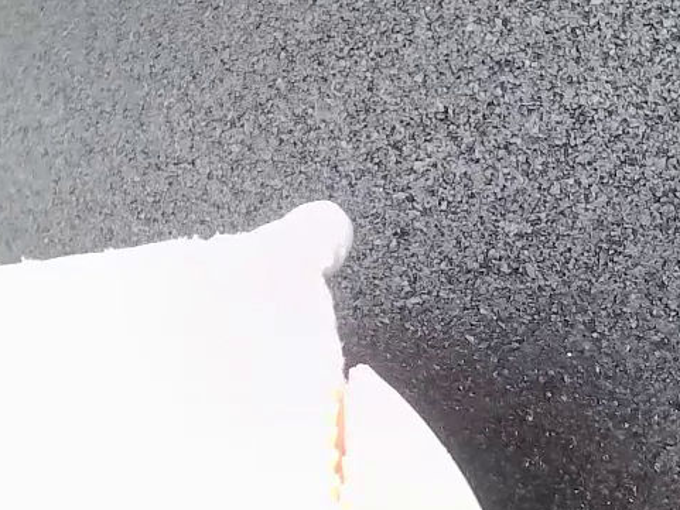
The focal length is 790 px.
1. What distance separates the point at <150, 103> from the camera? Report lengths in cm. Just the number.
25.1
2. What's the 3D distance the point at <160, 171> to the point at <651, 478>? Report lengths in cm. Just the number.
17.4
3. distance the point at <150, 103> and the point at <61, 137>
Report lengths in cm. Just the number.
5.1
